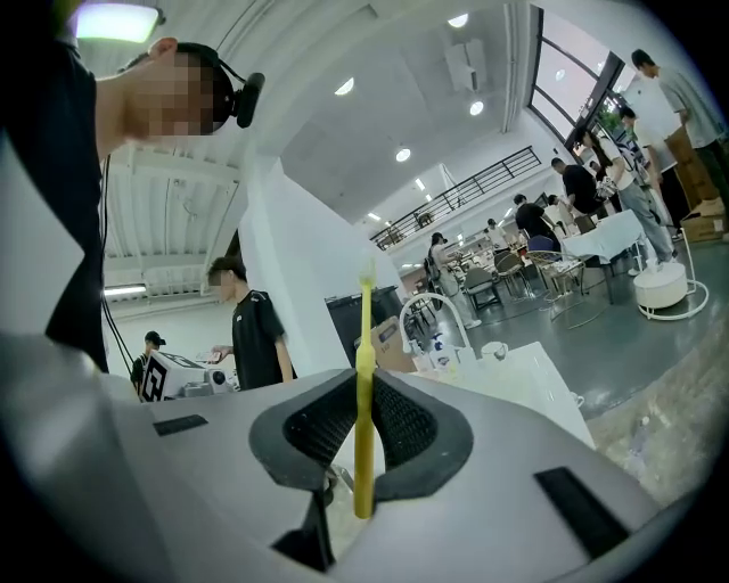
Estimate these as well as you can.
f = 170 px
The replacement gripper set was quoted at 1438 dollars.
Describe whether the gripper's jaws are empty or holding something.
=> The jaws are holding something.
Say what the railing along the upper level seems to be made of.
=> Dark metal
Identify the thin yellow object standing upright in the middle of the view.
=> It is a yellow toothbrush.
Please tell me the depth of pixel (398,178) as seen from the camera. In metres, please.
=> 5.94
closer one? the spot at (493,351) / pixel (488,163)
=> spot at (493,351)
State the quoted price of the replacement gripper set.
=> 1438 dollars
